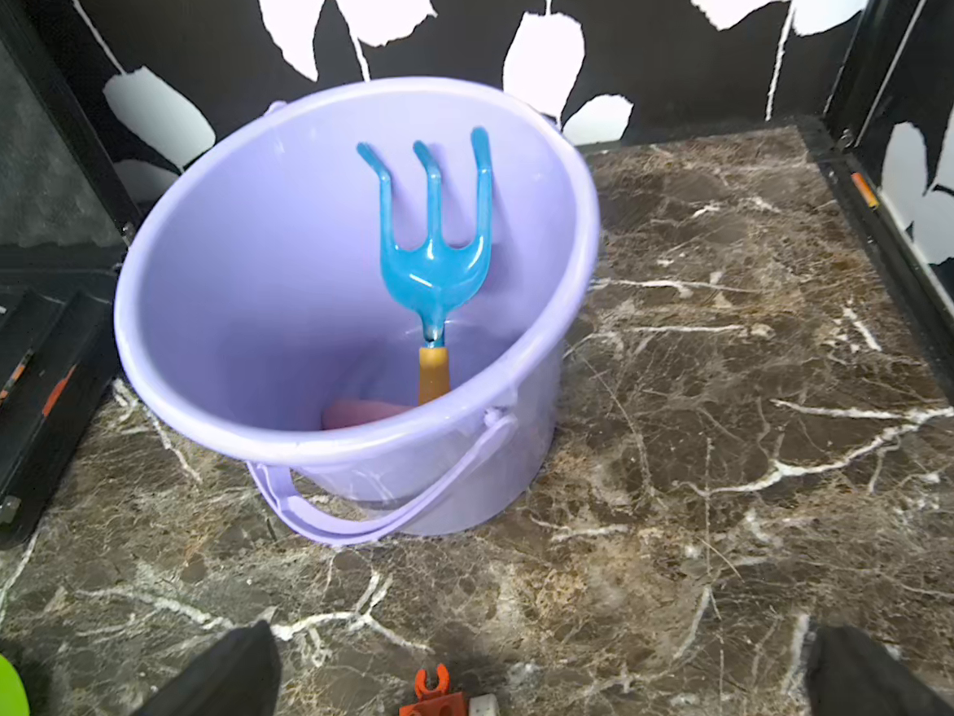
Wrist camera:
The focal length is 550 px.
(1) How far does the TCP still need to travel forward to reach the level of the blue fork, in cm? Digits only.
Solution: 24.8
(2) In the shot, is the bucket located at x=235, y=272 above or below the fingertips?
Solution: above
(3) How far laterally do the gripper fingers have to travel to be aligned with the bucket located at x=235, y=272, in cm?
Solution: 16.4 to the left
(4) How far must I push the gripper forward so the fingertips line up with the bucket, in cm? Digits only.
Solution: 21.3
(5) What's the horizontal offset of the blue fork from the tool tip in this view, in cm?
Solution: 6.2 to the left
